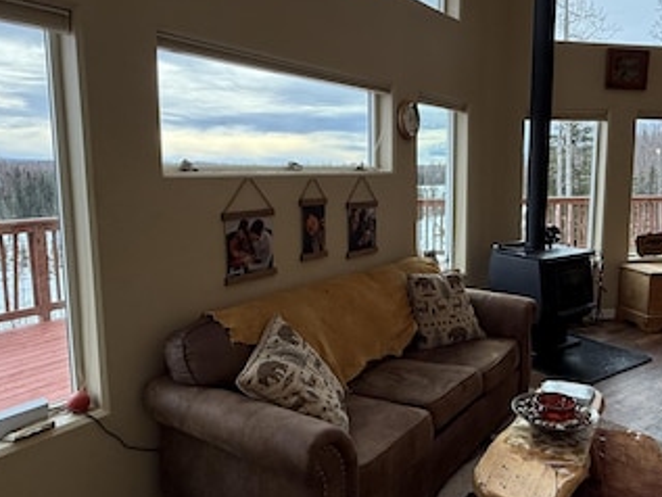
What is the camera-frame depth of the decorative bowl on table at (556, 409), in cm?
211.7
